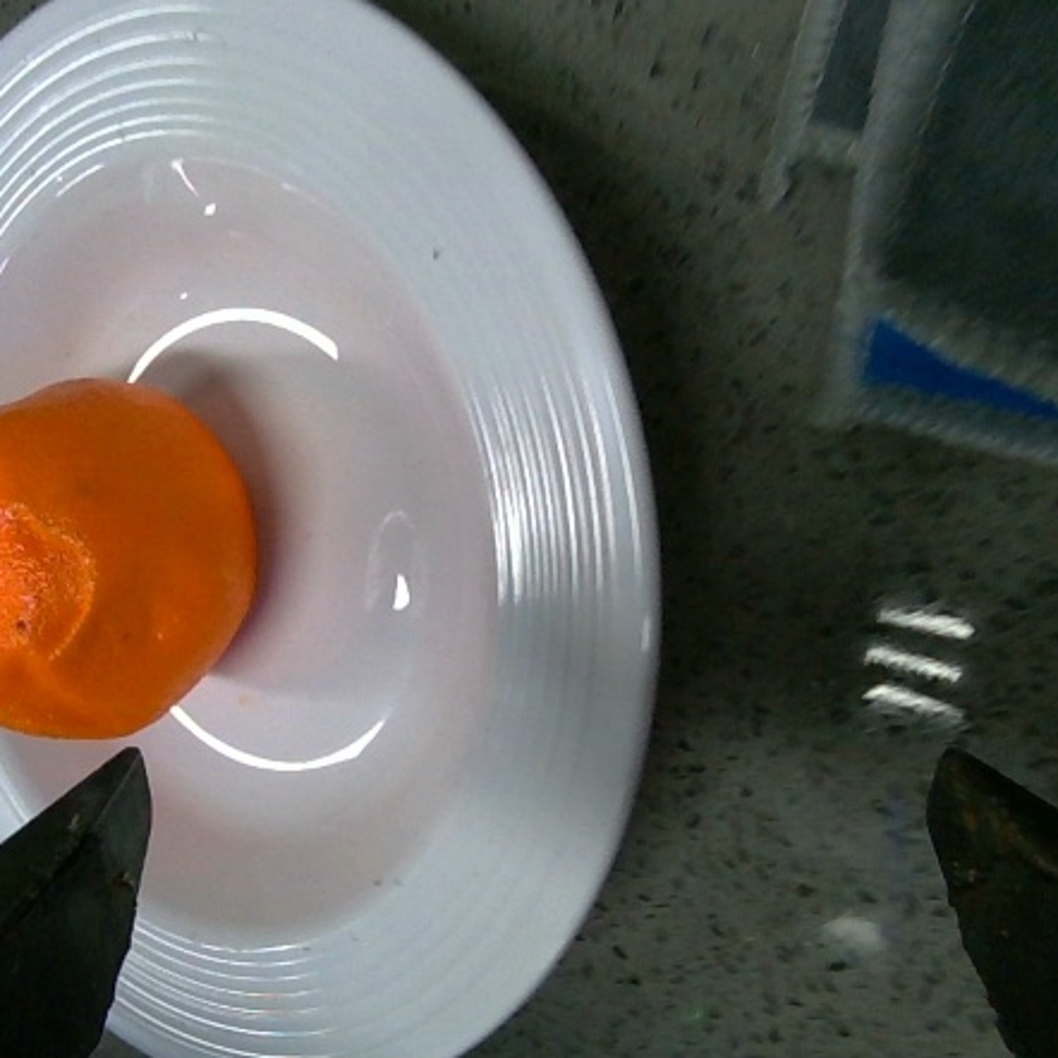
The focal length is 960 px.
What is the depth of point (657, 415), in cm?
16.4
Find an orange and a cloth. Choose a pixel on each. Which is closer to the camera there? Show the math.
Orange: at (70, 561), depth ≈ 16.9 cm
Cloth: at (1018, 211), depth ≈ 11.9 cm
Depths: 11.9 < 16.9
Closer to the camera: cloth
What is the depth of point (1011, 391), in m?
0.13
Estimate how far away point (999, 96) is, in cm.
11.7
